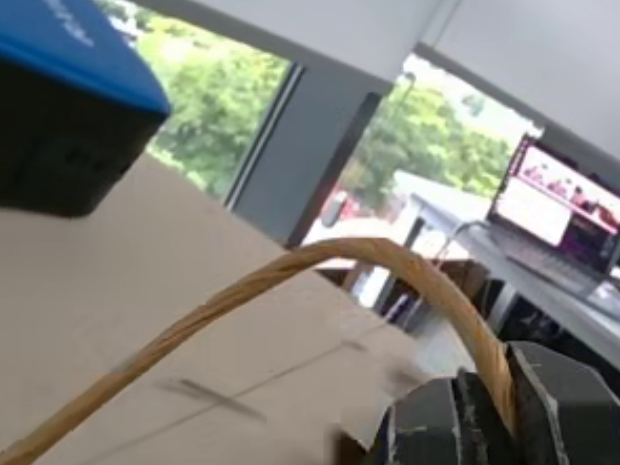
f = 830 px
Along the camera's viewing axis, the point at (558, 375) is 7.9 centimeters out.
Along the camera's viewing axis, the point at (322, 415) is 51.6 centimeters out.
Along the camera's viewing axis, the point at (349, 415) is 53.6 centimeters out.
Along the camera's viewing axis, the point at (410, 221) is 168.0 centimeters out.
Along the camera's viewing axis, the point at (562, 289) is 148.7 centimeters out.
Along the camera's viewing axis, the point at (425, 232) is 171.4 centimeters out.
